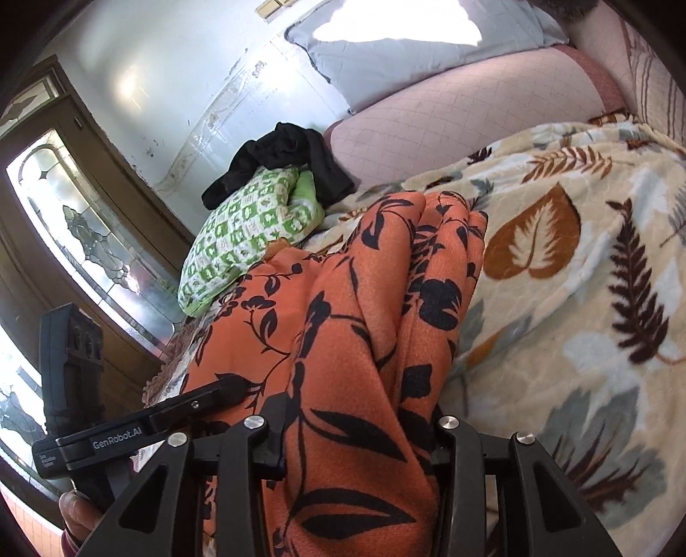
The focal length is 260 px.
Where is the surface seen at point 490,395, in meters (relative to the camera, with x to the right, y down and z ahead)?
(0.109, 0.072, 0.171)

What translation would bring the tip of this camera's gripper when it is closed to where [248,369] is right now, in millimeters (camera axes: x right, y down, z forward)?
(-70, 10, 38)

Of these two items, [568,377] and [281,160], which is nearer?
[568,377]

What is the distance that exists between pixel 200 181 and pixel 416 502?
51.70 inches

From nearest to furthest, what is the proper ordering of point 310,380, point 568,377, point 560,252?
1. point 310,380
2. point 568,377
3. point 560,252

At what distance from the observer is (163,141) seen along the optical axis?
0.84 meters

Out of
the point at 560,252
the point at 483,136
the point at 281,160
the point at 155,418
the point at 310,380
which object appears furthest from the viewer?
the point at 281,160

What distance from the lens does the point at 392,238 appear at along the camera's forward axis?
0.11m

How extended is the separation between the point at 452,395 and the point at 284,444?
162mm

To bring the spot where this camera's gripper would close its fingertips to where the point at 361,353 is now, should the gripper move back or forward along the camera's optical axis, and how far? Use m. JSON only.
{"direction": "back", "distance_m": 0.052}

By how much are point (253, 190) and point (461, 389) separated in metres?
0.59

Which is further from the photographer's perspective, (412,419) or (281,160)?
(281,160)

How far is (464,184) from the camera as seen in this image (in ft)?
1.21

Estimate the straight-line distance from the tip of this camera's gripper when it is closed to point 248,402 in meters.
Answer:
0.07

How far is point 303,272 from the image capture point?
0.24 metres

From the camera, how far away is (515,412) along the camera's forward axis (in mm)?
149

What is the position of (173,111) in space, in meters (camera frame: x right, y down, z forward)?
(-0.751, -0.820, 0.721)

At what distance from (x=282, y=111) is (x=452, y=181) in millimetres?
655

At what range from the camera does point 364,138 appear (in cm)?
48.8

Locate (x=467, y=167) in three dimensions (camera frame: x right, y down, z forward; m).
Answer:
(0.215, -0.240, 0.392)

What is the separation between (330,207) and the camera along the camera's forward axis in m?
0.58

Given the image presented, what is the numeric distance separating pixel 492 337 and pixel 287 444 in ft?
0.64

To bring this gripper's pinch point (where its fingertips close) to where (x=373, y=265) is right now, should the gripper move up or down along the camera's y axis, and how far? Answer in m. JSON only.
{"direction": "up", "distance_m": 0.049}

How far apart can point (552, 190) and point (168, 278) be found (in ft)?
4.44

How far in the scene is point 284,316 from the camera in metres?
0.20

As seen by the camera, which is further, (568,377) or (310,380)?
(568,377)

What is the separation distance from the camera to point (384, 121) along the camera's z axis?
45.6 cm
